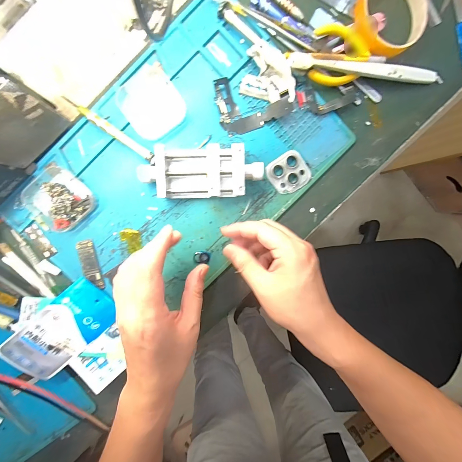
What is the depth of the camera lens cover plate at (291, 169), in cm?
28.0
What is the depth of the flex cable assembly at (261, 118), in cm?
26.7
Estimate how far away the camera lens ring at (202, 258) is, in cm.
28.9
